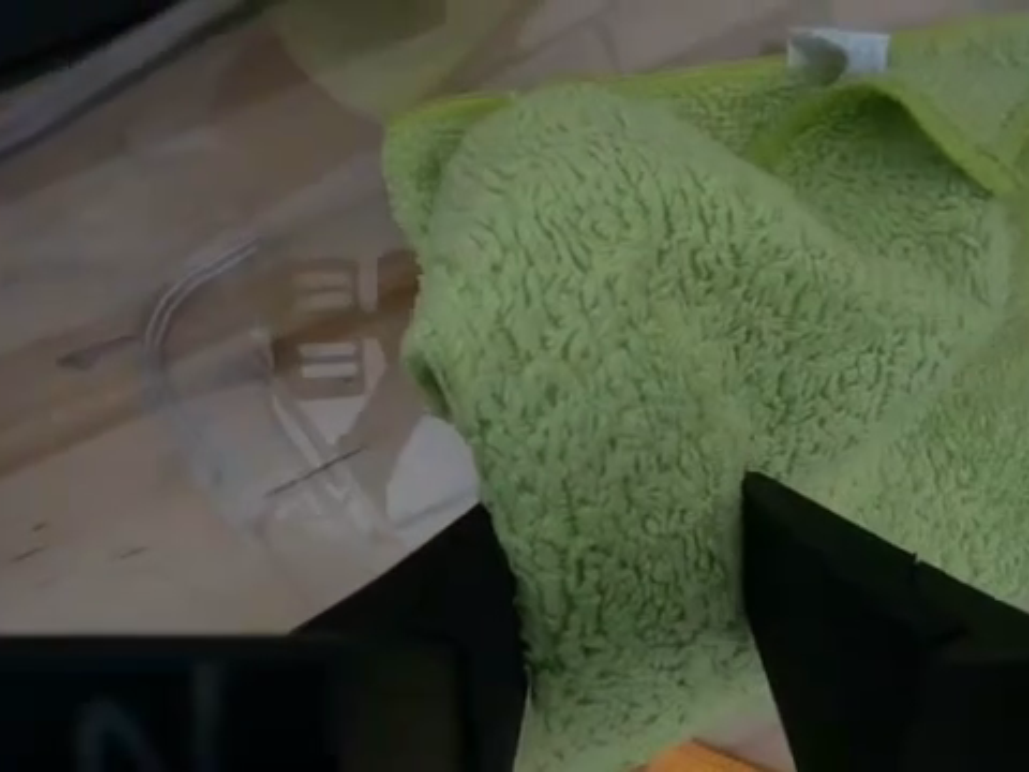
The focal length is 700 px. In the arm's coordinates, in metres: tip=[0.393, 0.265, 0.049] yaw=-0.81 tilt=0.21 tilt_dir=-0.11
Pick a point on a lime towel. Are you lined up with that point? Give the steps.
Lime towel: at (757, 367)
Going straight down, the gripper lands at: (652, 514)
Error right in the image ≈ 0.018 m
Error up in the image ≈ 0.022 m
Image right, in the arm's axes = (cos(yaw), sin(yaw)) = (cos(-0.81), sin(-0.81)) = (0.689, -0.724)
Image up, in the arm's axes = (-sin(yaw), cos(yaw)) = (0.724, 0.689)
Move = error right × image right + error up × image up = 0.018 × (0.689, -0.724) + 0.022 × (0.724, 0.689) = (0.028, 0.002) m
Target = tip + move = (0.393, 0.265) + (0.028, 0.002) = (0.421, 0.267) m
Length of the move = √(0.028² + 0.002²) = 0.028 m
Lined up (within 0.02 m)? 0.028 ≥ 0.02, so no
